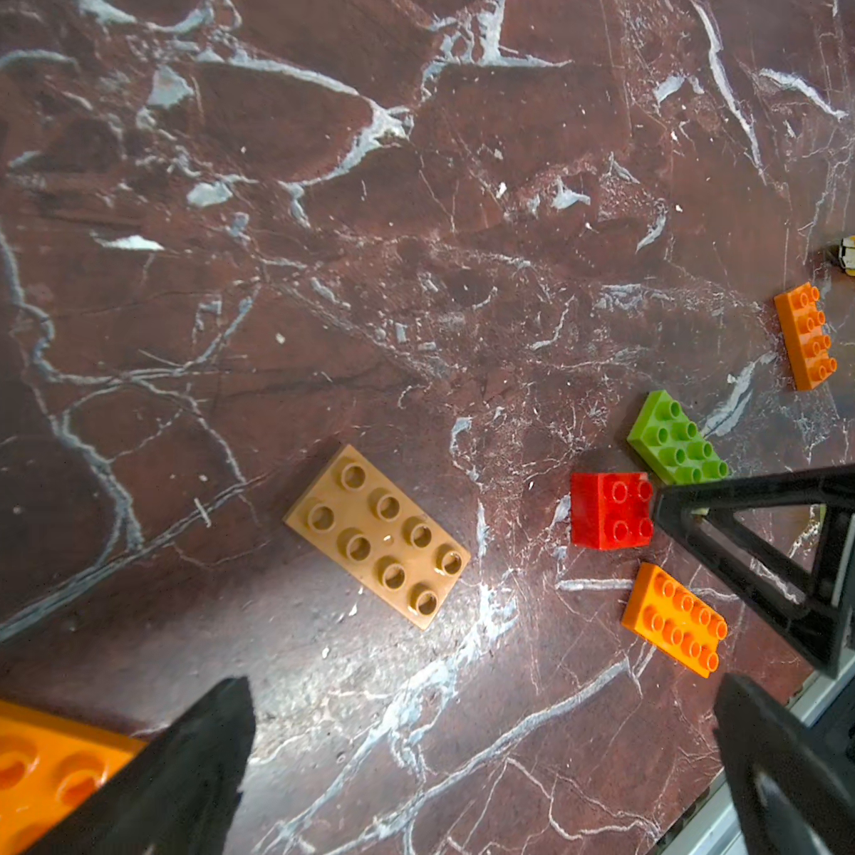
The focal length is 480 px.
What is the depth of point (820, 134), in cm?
37.3
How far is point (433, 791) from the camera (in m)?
0.185
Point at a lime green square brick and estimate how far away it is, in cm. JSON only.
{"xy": [666, 440], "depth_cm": 24.7}
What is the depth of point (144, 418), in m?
0.145
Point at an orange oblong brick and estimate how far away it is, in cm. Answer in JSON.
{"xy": [671, 618], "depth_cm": 24.3}
